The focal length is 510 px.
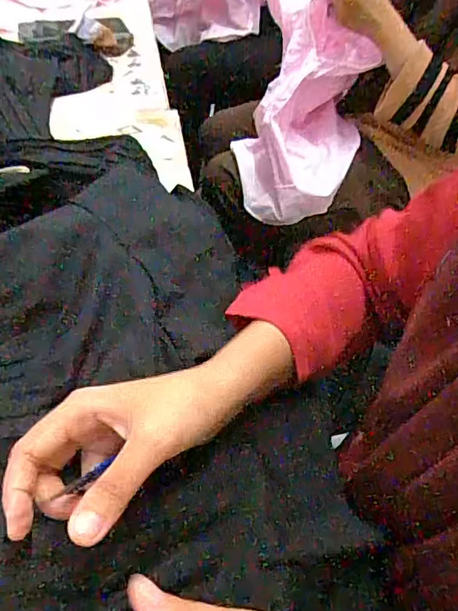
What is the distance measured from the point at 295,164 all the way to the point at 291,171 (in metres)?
0.01

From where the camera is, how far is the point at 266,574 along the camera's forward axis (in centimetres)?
30.1

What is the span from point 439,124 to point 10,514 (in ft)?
2.89

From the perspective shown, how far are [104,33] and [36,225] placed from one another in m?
0.51

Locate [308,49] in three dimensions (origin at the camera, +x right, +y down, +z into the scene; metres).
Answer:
(0.132, -0.421, 0.869)

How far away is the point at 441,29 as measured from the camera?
0.80 metres

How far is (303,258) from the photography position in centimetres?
41.8

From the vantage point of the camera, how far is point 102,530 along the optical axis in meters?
0.22

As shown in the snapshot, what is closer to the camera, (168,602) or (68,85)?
(168,602)

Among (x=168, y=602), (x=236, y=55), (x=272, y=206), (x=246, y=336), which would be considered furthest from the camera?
(x=236, y=55)

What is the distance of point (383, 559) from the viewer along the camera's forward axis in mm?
293

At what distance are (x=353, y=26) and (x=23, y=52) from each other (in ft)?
1.64

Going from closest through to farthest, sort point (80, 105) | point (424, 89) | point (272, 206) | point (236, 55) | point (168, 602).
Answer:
point (168, 602) → point (80, 105) → point (424, 89) → point (272, 206) → point (236, 55)

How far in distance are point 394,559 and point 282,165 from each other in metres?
0.79

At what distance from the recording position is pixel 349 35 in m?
0.84

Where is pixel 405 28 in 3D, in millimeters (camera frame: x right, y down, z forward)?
(277, -433, 822)

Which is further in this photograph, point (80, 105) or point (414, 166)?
point (414, 166)

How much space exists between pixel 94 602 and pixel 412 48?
34.60 inches

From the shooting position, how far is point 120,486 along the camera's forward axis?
0.759 ft

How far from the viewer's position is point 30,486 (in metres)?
0.25

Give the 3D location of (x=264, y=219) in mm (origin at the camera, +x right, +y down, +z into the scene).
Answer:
(69, -163, 987)

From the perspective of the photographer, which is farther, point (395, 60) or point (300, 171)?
point (300, 171)

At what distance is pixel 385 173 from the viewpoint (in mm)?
933
